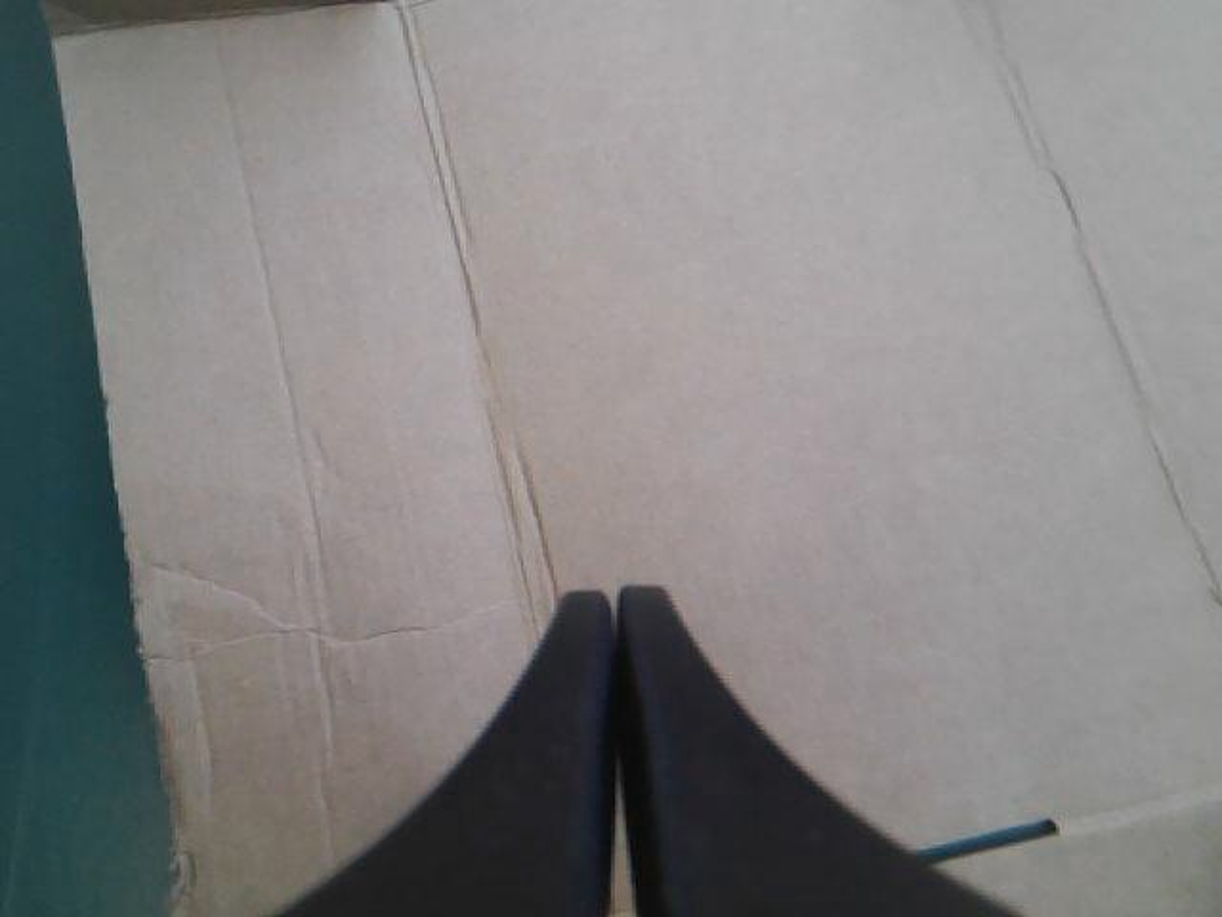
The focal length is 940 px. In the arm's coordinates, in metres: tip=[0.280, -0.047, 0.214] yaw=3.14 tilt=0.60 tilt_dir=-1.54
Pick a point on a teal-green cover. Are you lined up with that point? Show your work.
Teal-green cover: pixel (83, 797)
Spot straight below the gripper: (623, 650)
Offset right in the picture ≈ -0.147 m
Offset up in the picture ≈ -0.034 m
Picture right, in the arm's axes = (cos(yaw), sin(yaw)) = (cos(3.14), sin(3.14)) = (-1.000, 0.002)
Picture up, in the arm's axes = (-sin(yaw), cos(yaw)) = (-0.002, -1.000)
Move = offset right × picture right + offset up × picture up = -0.147 × (-1.000, 0.002) + (-0.034) × (-0.002, -1.000) = (0.147, 0.034) m
New position = tip + move = (0.280, -0.047) + (0.147, 0.034) = (0.427, -0.013) m
Distance to move = √(0.147² + 0.034²) = 0.151 m
Lined up (within 0.02 m)? 0.151 ≥ 0.02, so no
